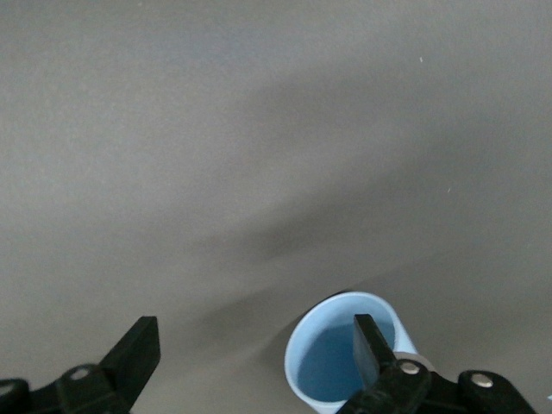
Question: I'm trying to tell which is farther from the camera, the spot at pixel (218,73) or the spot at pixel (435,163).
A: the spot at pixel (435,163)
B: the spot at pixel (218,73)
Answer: A

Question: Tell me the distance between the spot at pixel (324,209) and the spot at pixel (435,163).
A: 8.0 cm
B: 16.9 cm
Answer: A

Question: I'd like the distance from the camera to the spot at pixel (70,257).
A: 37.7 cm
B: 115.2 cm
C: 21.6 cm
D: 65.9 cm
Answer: C

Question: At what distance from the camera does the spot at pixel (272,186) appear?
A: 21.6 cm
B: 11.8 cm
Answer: A

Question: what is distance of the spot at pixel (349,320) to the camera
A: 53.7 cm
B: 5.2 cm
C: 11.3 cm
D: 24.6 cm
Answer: D

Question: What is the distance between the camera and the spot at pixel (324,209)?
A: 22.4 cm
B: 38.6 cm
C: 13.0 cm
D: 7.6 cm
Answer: A

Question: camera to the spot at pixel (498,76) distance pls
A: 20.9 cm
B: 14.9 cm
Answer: A

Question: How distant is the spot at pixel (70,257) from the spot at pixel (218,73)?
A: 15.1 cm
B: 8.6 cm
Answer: A

